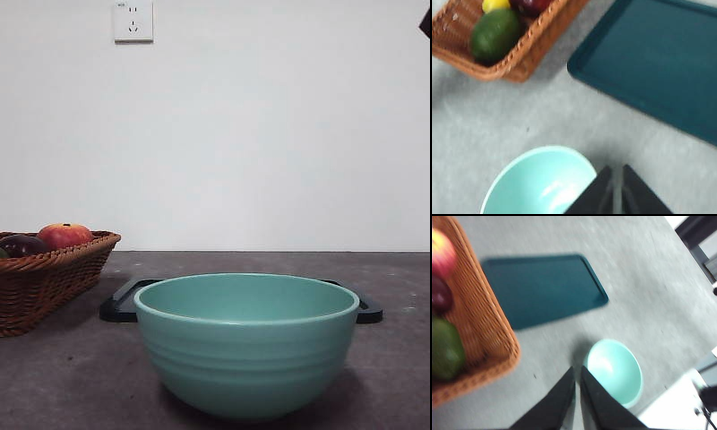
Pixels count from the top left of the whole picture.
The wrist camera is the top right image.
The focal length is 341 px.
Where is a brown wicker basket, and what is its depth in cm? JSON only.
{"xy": [454, 27], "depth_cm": 51.5}
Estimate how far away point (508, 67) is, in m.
0.400
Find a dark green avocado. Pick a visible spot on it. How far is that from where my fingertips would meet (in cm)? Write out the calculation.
Where the fingertips would meet: pixel (618, 176), depth ≈ 12.3 cm
Dark green avocado: pixel (494, 34), depth ≈ 44.5 cm
Forward = object depth - fingertip depth = 44.5 - 12.3 = 32.2 cm
Right of the fingertips ≈ -15.8 cm
Down from the fingertips ≈ -10.8 cm
Total distance = sqrt(forward^2 + right^2 + down^2) = sqrt(32.2^2 + (-15.8)^2 + (-10.8)^2) = 37.5 cm
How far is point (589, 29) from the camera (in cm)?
47.7
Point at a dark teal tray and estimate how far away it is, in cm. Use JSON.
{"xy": [700, 69], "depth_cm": 38.5}
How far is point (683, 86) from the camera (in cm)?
38.1
